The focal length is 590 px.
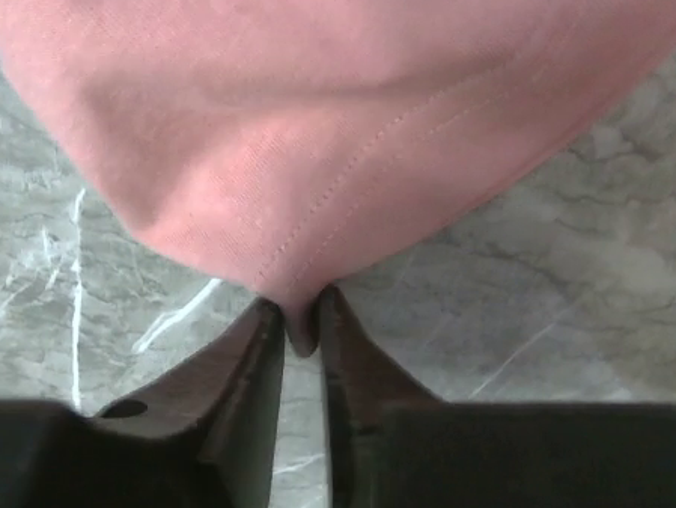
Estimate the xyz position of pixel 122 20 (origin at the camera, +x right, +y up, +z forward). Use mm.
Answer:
(-42, 45, 111)

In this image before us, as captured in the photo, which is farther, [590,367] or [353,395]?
[590,367]

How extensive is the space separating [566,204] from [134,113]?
97 millimetres

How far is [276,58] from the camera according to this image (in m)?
0.115

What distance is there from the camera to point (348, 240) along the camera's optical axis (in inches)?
5.36

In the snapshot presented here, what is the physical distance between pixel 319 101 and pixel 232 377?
0.199ft

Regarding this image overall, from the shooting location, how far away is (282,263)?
0.456 ft

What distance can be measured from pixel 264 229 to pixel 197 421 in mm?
71

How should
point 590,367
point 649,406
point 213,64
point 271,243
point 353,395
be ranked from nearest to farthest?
point 649,406 → point 353,395 → point 213,64 → point 271,243 → point 590,367

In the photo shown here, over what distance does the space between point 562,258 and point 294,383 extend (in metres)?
0.078

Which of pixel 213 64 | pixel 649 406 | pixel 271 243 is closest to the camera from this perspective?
pixel 649 406

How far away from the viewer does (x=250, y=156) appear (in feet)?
0.416

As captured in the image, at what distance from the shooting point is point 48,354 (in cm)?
16.2

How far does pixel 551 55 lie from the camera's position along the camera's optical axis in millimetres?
115

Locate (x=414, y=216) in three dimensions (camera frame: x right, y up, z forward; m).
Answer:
(0.017, 0.009, 0.134)

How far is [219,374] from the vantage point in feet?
0.296

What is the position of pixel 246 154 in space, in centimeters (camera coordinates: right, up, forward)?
(-2.0, 2.1, 12.7)

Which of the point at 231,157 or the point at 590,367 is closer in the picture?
the point at 231,157

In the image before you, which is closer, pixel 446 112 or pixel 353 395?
pixel 353 395

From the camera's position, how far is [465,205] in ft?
0.439

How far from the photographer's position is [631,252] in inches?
5.62

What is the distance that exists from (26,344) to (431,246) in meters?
0.112
